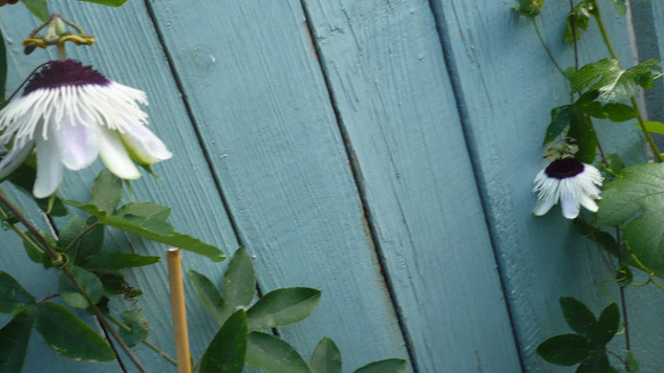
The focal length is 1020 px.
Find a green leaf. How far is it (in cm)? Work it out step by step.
Position in the image: (151, 229)
Endpoints: (65, 200), (225, 257)
Size in the image = sqrt((225 - 65)**2 + (257 - 200)**2) = 170 px
Physical size ~ 8.3 cm
Distance from the camera = focal length * physical size / size in the image = 1020 * 8.3 / 170 = 49.8 cm
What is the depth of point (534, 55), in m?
0.71
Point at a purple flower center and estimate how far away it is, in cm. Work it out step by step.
Position in the image: (63, 75)
Endpoints: (29, 79), (108, 80)
Size in the image = sqrt((108 - 29)**2 + (80 - 79)**2) = 79 px
Physical size ~ 3.5 cm
Distance from the camera = focal length * physical size / size in the image = 1020 * 3.5 / 79 = 45.2 cm
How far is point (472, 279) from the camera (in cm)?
71.7
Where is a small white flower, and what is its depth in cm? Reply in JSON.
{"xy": [75, 127], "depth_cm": 44.5}
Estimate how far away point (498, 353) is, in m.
0.73
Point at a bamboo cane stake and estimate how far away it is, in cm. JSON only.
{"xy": [181, 329], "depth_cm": 57.7}
